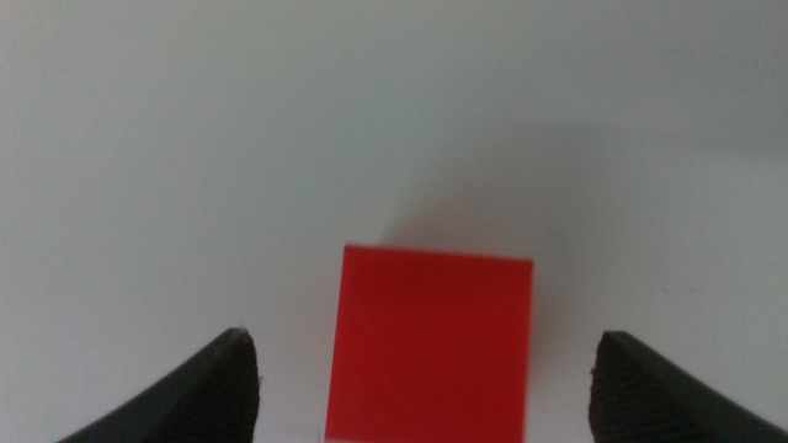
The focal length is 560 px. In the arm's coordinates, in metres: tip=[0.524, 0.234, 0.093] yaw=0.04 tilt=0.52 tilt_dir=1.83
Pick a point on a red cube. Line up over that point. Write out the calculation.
Red cube: at (431, 342)
Where the gripper would land: (432, 358)
Error right in the image ≈ 0.000 m
Error up in the image ≈ 0.004 m
Image right, in the arm's axes = (cos(yaw), sin(yaw)) = (cos(0.04), sin(0.04)) = (0.999, 0.040)
Image up, in the arm's axes = (-sin(yaw), cos(yaw)) = (-0.040, 0.999)
Move = error right * image right + error up * image up = 0.000 * (0.999, 0.040) + 0.004 * (-0.040, 0.999) = (0.000, 0.004) m
New position = tip + move = (0.524, 0.234) + (0.000, 0.004) = (0.524, 0.238) m
Length of the move = sqrt(0.000^2 + 0.004^2) = 0.004 m
Lined up before moving (within 0.02 m)? 0.004 < 0.02, so yes
